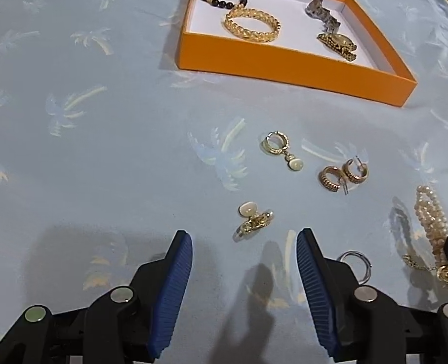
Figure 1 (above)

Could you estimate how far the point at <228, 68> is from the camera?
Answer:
Approximately 21.7 cm.
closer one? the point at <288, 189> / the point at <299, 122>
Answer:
The point at <288, 189>, I think.
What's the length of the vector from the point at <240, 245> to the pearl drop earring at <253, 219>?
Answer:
1.5 cm or so.
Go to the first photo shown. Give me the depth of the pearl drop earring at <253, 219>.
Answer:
The depth is 15.5 cm.
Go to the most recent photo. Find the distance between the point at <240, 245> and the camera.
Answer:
Close to 14.9 cm.
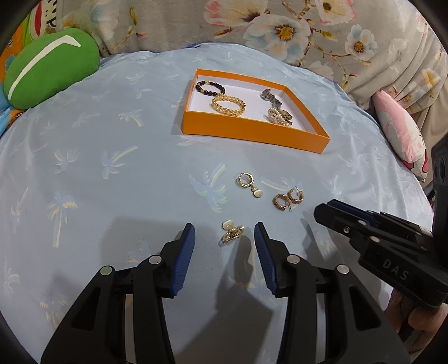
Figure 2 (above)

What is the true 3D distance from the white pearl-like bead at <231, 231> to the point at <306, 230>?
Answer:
7.5 cm or so.
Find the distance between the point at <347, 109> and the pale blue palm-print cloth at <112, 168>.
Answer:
Around 69.3 cm, point to point.
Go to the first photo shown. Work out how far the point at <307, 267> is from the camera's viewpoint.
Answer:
Depth: 10.7 cm.
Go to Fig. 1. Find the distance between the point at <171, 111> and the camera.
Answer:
Somewhere near 19.2 cm.
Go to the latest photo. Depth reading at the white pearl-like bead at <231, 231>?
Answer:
About 13.3 cm.
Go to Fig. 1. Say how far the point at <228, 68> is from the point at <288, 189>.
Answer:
That's roughly 10.6 cm.
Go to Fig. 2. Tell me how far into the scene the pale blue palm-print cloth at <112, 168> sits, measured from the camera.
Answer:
It's about 14.9 cm away.
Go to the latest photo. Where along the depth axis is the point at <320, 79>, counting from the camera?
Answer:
Roughly 51.1 cm.
